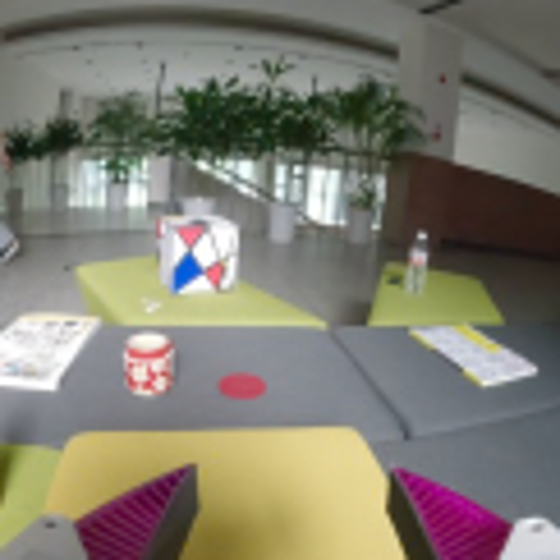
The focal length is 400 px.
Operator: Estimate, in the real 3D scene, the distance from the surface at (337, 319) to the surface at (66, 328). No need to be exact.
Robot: ~1.6 metres.
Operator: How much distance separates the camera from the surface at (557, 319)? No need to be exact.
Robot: ~2.8 metres.
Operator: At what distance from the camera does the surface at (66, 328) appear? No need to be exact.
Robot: ~0.9 metres.
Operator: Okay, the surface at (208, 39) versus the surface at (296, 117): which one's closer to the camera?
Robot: The surface at (296, 117).
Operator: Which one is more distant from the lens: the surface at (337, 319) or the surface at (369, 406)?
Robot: The surface at (337, 319).
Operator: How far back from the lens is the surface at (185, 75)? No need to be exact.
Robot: ~7.0 metres.
